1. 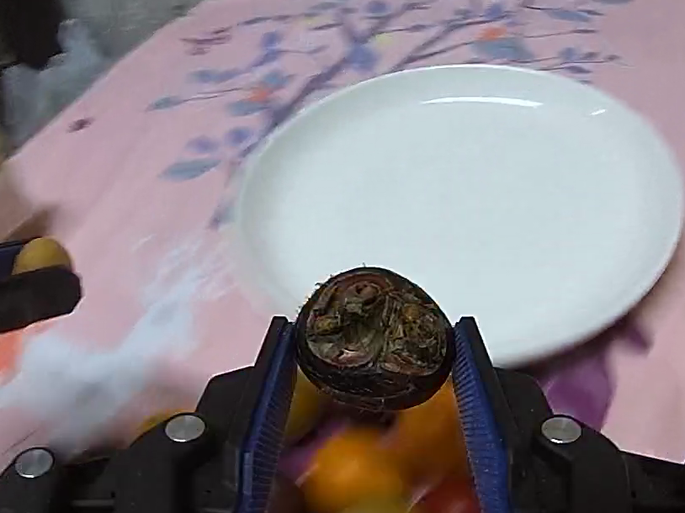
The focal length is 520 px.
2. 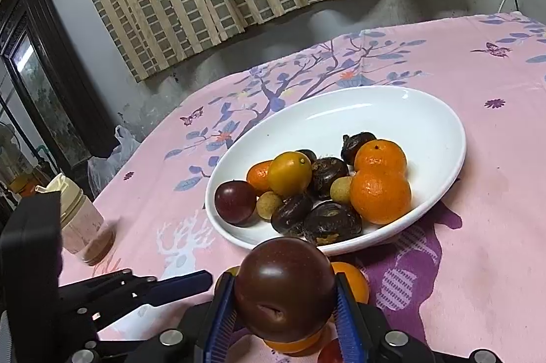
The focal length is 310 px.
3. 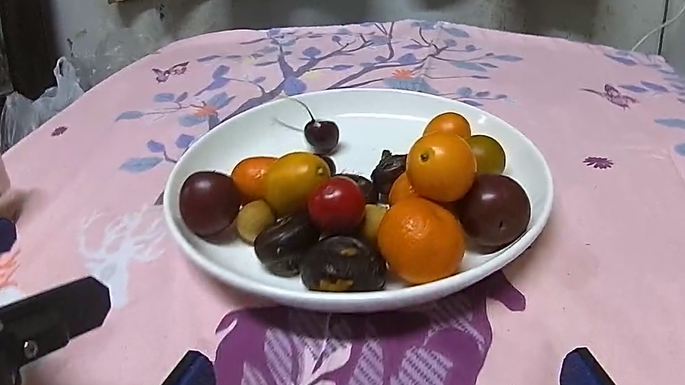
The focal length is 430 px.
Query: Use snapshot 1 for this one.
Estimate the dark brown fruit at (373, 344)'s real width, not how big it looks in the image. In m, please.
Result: A grasp on the dark brown fruit at (373, 344) requires a jaw opening of about 0.036 metres.
